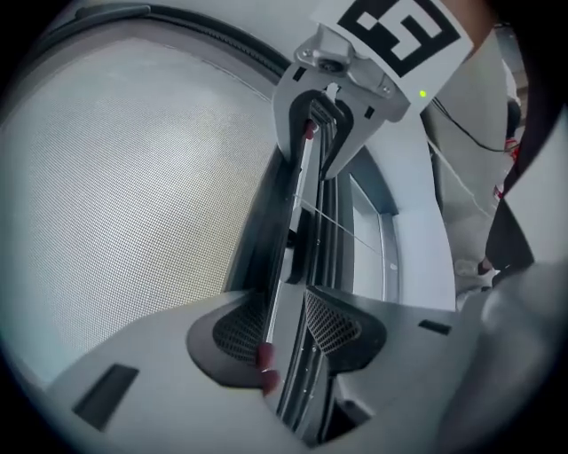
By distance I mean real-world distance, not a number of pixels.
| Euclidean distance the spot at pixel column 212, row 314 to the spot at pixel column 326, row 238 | 0.168 meters |
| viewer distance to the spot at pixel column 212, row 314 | 0.057 meters |
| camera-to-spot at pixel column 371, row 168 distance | 0.533 meters |
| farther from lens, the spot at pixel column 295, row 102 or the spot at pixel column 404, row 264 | the spot at pixel column 404, row 264 |
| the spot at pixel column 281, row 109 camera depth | 0.107 meters |
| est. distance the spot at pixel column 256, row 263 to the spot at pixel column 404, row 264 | 0.856 meters |
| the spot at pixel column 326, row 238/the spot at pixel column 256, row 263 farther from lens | the spot at pixel column 326, row 238 |
